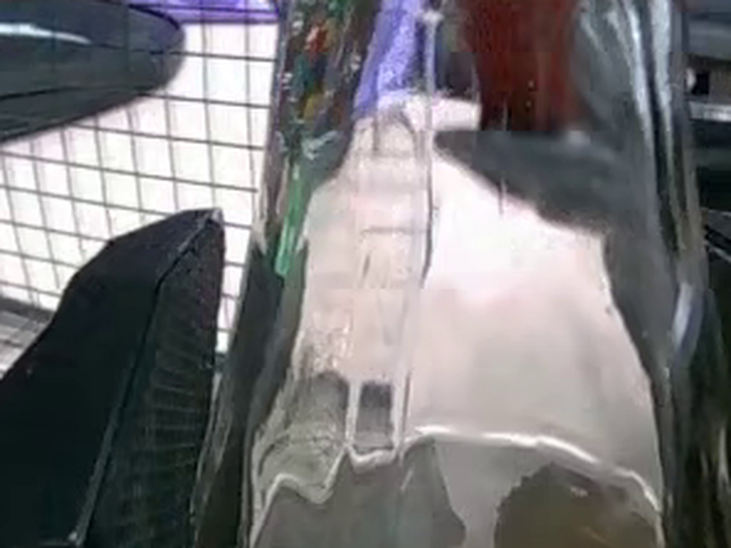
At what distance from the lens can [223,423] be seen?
3.01 inches

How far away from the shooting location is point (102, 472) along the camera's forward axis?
6.5 cm

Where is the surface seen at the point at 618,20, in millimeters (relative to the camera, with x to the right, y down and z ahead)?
(19, -19, 70)

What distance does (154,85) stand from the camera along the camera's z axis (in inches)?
22.00

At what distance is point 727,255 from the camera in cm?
8.2

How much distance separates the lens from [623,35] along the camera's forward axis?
0.232 ft

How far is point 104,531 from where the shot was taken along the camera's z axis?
0.211 ft

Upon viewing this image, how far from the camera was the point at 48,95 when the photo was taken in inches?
19.65

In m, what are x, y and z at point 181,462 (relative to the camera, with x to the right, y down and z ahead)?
(-0.015, 0.015, 0.079)

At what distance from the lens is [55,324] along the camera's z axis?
77 mm

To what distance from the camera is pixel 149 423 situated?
72 millimetres
